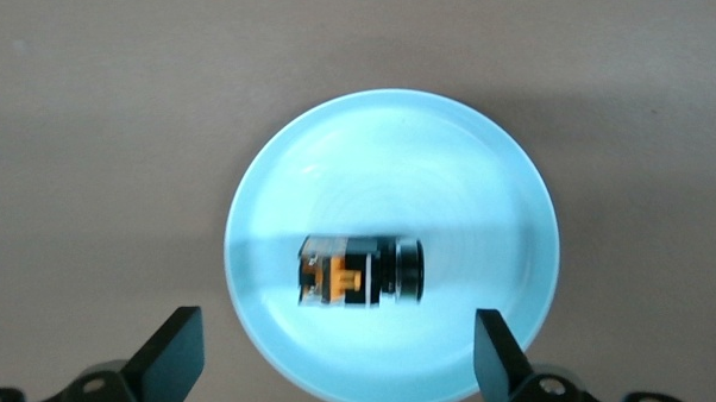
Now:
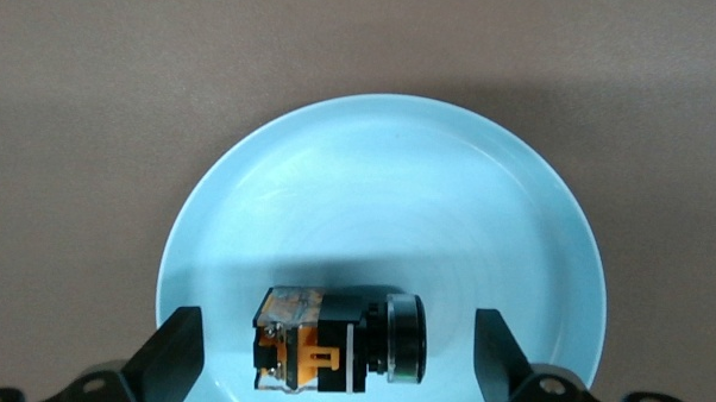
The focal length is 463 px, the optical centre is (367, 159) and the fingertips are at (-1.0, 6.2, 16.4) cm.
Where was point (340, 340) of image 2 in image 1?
[361, 268]
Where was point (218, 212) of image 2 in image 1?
[269, 178]
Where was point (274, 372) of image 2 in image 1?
[313, 290]
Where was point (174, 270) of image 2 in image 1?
[237, 224]
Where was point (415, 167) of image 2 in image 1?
[418, 145]
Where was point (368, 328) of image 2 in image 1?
[381, 260]
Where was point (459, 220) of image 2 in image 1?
[453, 187]
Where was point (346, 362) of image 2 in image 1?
[366, 284]
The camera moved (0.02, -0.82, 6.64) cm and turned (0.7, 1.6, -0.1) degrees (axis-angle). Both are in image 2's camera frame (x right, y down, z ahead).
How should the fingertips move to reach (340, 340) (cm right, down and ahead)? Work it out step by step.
Match in image 1: (361, 268)
Lens distortion: small
Corrected for the turn = (361, 268) rotated by (-0.7, -1.6, 0.1) degrees = (348, 274)
Parallax in y = 274 − 340 = -66 px
Pixels from centre = 274 − 159 = 115 px
Depth = (focal length × move down − pixels from centre × move ahead) / parallax = (463 × (-0.82) − 115 × 6.64) / (-66) = (-379.66 − 763.6) / (-66) = -1143.26 / (-66) = 17.3 cm
Right of the camera = (x − centre x) × depth / focal length = (340 − 367) × 17.3 / 463 = -1.0 cm
Down from the camera = (y − centre y) × depth / focal length = (340 − 159) × 17.3 / 463 = 6.8 cm
Offset = (right, down, depth) − fingertips = (-1.0, 6.8, 17.3) − (-1.0, 6.2, 16.4) = (0.0, 0.6, 0.9) cm
Between the fingers? maybe
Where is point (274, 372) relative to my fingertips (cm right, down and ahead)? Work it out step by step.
Match in image 1: (313, 290)
Lens distortion: small
Corrected for the turn = (313, 290) rotated by (-0.7, -1.6, 0.1) degrees = (299, 297)
Parallax in y = 297 − 372 = -75 px
Pixels from centre = 297 − 159 = 138 px
Depth = (focal length × move down − pixels from centre × move ahead) / parallax = (463 × (-0.82) − 138 × 6.64) / (-75) = (-379.66 − 916.32) / (-75) = -1295.98 / (-75) = 17.3 cm
Right of the camera = (x − centre x) × depth / focal length = (274 − 367) × 17.3 / 463 = -3.5 cm
Down from the camera = (y − centre y) × depth / focal length = (372 − 159) × 17.3 / 463 = 8.0 cm
Offset = (right, down, depth) − fingertips = (-3.5, 8.0, 17.3) − (-1.0, 6.2, 16.4) = (-2.5, 1.8, 0.9) cm
Between the fingers? no
